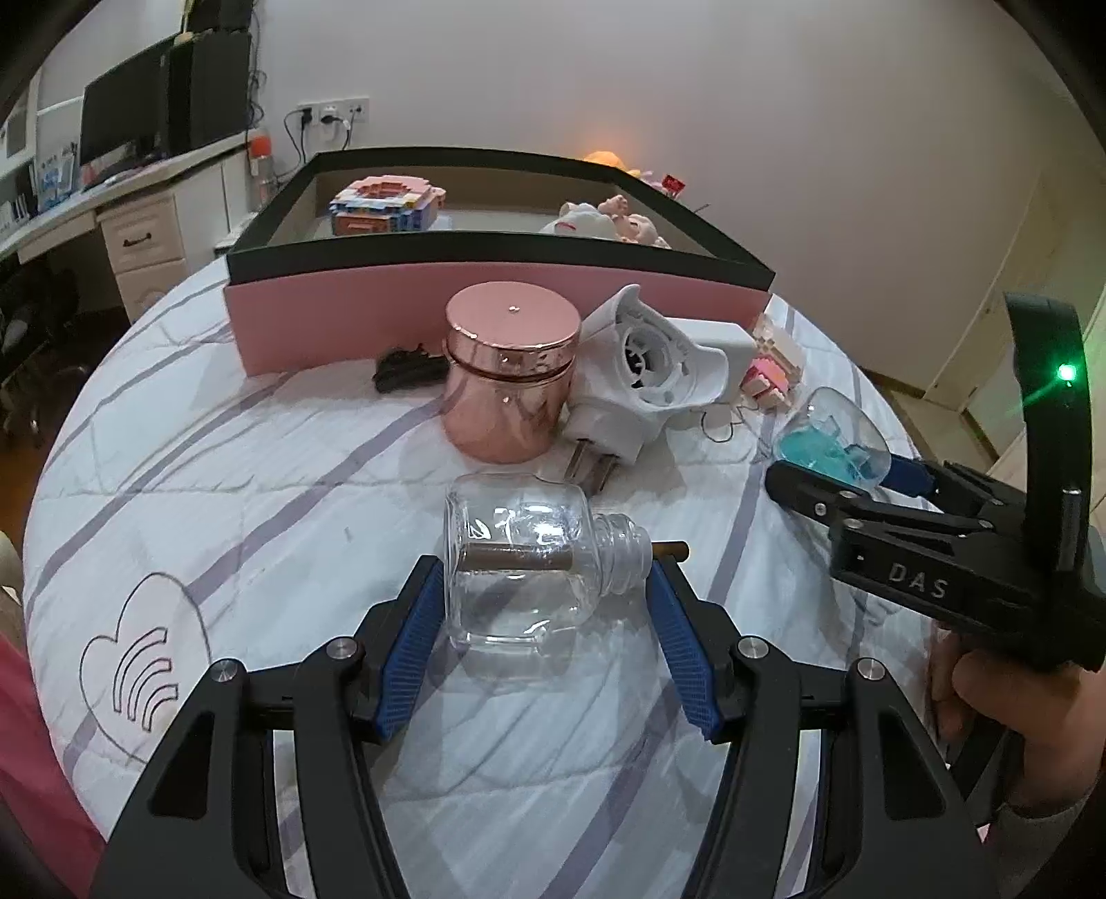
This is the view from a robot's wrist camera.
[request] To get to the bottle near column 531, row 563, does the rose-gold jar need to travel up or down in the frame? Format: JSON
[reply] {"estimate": "down"}
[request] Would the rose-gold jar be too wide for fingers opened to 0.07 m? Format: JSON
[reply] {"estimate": false}
